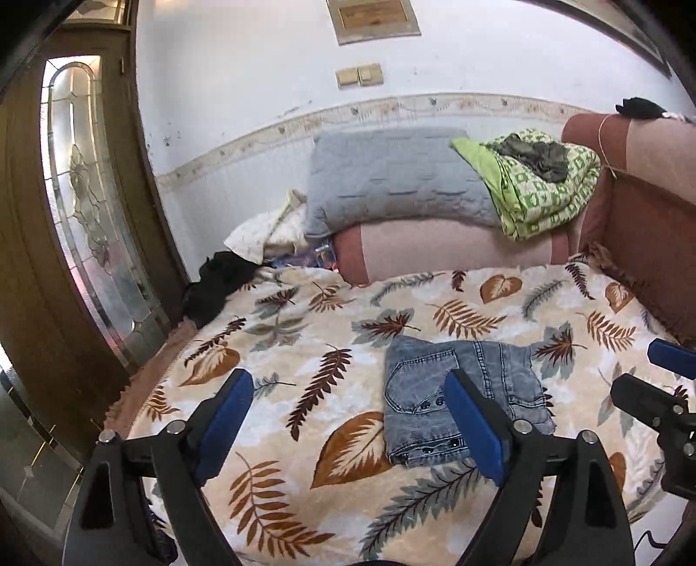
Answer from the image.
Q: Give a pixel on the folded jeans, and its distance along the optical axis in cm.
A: (x=421, y=381), 39.7 cm
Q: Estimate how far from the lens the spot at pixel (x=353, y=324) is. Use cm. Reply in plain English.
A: Looking through the camera, the spot at pixel (x=353, y=324) is about 62.6 cm away.
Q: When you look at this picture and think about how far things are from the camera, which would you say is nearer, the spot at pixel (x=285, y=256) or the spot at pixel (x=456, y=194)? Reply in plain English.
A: From the camera's viewpoint, the closer of the spot at pixel (x=285, y=256) and the spot at pixel (x=456, y=194) is the spot at pixel (x=456, y=194).
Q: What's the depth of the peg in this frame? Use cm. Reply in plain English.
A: I can't tell, because I don't see any peg.
